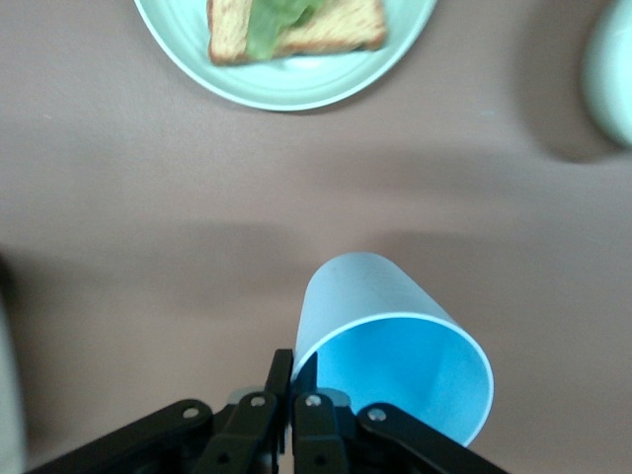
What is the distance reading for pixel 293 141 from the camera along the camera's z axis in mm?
284

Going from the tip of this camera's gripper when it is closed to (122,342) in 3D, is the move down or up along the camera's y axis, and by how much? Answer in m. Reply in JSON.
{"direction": "down", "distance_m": 0.025}

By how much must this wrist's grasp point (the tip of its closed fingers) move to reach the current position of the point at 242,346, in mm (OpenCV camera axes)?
(-56, 28, 164)

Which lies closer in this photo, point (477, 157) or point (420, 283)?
point (477, 157)

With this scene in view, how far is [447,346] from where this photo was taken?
175mm

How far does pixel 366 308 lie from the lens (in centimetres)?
13.7

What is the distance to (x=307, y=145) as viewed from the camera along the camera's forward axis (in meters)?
0.284

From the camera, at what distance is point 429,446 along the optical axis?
9.6 cm

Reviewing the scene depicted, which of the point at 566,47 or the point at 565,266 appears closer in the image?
the point at 566,47

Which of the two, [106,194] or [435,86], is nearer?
[435,86]

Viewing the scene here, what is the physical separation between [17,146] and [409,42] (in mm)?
294

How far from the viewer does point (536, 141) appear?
280 mm

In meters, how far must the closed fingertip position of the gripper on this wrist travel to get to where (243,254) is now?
0.160

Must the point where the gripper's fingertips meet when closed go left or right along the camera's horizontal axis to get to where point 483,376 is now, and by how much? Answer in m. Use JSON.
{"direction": "right", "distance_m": 0.072}

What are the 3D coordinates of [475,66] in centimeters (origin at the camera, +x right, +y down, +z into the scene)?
(11.0, -12.3, 26.8)

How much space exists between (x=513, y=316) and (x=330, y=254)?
16.3 centimetres

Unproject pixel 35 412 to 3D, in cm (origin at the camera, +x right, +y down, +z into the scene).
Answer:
(-26.1, 15.7, 34.9)

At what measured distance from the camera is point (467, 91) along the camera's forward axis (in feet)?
0.893

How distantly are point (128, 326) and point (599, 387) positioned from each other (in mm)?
413

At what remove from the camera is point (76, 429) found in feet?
1.158

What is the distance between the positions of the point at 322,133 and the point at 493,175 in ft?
0.434

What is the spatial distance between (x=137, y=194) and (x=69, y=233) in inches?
2.65

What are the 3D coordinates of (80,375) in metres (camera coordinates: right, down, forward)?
(-0.213, 0.120, 0.338)

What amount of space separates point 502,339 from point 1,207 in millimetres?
421

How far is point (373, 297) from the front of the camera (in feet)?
0.482
